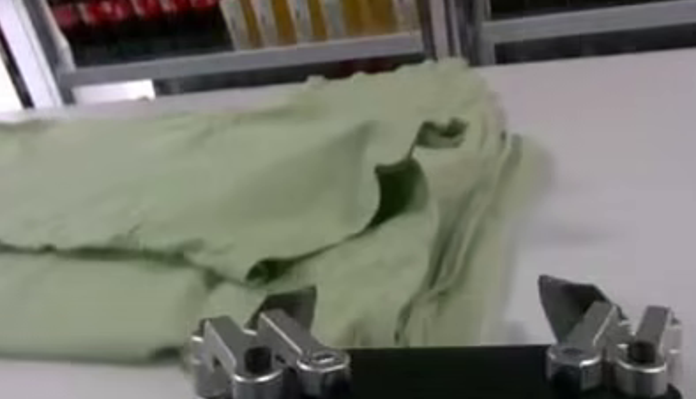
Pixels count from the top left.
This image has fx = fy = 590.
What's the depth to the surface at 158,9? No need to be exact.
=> About 127 centimeters
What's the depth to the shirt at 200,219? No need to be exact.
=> About 37 centimeters
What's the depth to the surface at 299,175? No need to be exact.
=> About 37 centimeters
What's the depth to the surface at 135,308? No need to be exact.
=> About 32 centimeters
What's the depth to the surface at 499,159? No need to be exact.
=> About 37 centimeters
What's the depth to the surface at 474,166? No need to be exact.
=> About 36 centimeters
